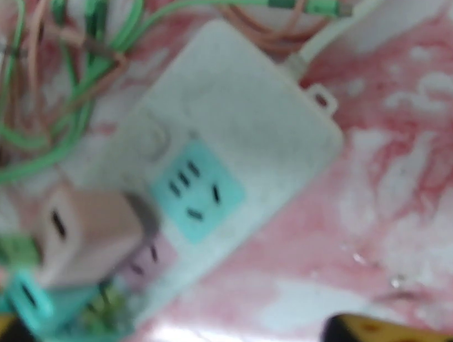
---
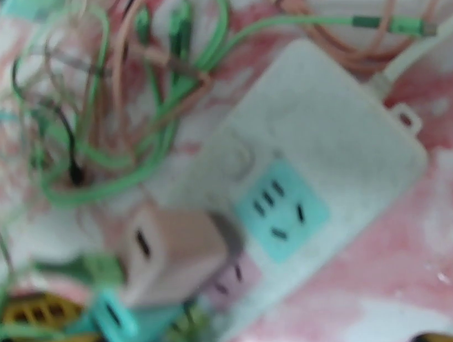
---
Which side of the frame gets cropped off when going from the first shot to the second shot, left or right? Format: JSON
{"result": "right"}
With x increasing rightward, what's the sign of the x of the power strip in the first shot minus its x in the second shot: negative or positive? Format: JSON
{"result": "negative"}
